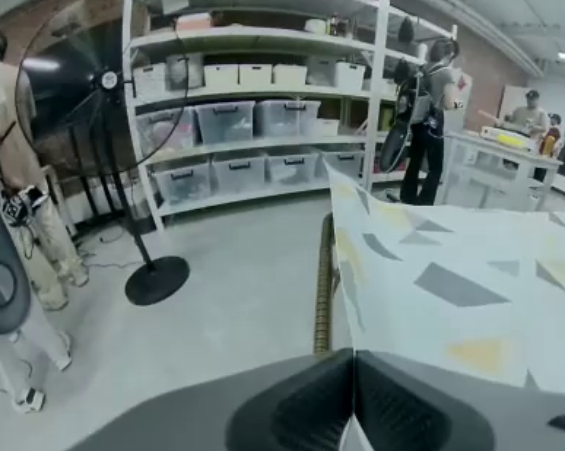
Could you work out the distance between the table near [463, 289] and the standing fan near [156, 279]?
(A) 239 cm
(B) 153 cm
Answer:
(B)
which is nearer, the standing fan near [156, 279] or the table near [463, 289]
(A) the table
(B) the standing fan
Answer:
(A)
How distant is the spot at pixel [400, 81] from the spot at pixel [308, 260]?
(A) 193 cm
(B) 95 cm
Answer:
(A)
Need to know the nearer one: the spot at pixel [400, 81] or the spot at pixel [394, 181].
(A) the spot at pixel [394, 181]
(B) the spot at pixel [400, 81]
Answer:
(B)
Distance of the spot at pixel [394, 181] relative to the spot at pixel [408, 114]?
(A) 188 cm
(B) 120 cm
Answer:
(B)
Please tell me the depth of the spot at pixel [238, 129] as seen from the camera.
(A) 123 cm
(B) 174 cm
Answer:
(B)
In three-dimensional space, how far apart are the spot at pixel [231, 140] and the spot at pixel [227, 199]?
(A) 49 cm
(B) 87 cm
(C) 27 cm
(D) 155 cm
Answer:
(A)
